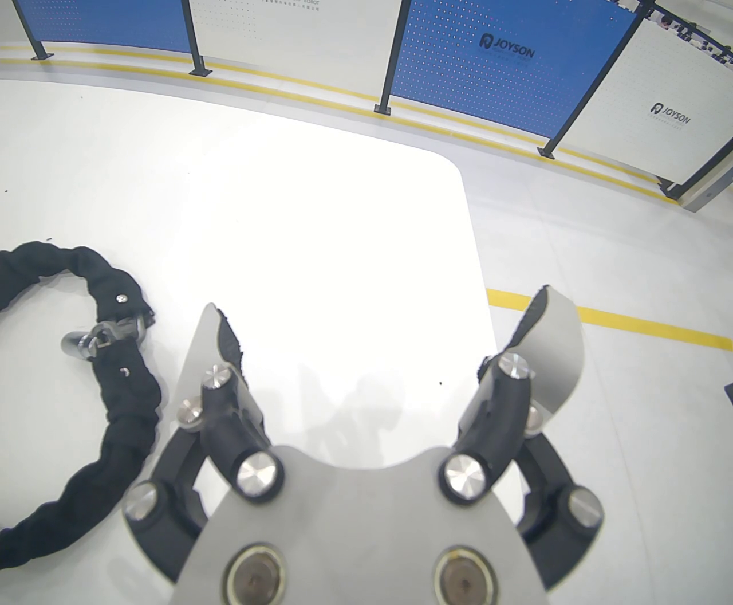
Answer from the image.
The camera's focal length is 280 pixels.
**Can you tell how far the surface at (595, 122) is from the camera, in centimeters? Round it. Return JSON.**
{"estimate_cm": 217}

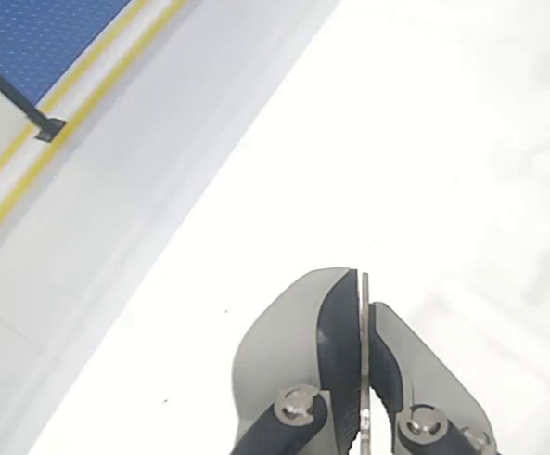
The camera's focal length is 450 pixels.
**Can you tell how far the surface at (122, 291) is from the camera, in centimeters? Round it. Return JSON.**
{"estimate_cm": 179}

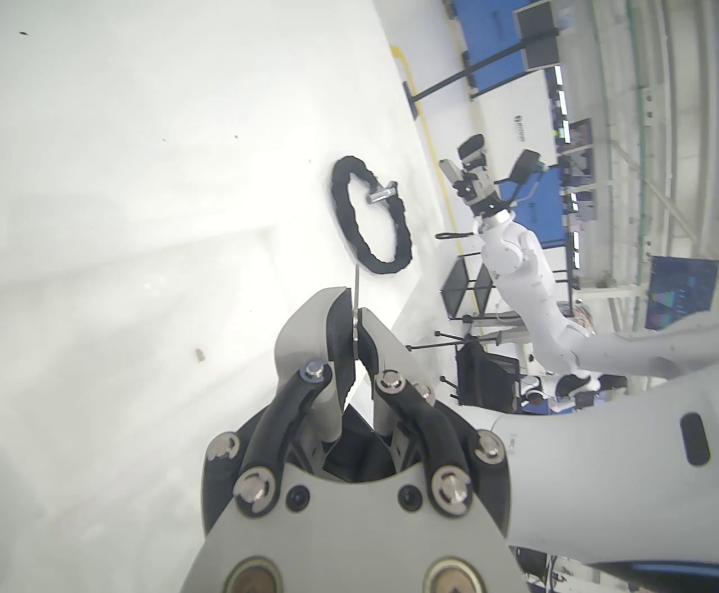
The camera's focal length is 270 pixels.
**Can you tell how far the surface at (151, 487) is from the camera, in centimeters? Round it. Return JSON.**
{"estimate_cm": 20}

